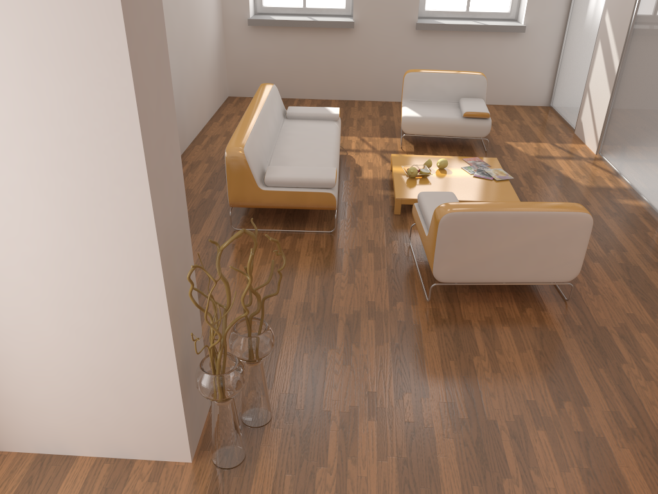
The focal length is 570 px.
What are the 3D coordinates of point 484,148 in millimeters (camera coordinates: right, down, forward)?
(1652, -1043, 6068)

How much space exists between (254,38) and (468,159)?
354cm

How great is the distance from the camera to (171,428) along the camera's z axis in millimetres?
2411

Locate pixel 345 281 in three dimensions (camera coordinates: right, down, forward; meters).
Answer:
(0.11, 0.23, 3.79)

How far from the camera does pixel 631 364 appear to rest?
312 centimetres

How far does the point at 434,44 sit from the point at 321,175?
387 centimetres

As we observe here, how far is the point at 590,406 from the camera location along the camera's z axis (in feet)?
9.31

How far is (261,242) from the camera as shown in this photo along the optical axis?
4.23 meters

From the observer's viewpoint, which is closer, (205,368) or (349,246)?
(205,368)

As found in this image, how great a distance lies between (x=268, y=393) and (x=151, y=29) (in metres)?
1.65

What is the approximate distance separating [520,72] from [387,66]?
1.71 metres

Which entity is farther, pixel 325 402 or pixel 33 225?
pixel 325 402

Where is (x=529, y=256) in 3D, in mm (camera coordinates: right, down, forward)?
(1195, 56, 3401)

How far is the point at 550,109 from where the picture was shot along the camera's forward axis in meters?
7.42

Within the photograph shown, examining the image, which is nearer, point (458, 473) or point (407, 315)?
point (458, 473)

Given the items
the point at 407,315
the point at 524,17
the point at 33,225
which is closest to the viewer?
the point at 33,225

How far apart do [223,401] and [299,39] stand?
600cm

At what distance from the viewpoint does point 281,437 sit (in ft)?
8.67

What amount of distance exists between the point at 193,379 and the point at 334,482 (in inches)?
29.5

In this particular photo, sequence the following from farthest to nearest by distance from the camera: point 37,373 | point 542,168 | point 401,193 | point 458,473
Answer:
point 542,168
point 401,193
point 458,473
point 37,373

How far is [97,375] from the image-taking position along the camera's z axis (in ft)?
7.50

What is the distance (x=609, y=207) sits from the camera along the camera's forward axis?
4.85 m

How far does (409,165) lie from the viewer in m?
5.08
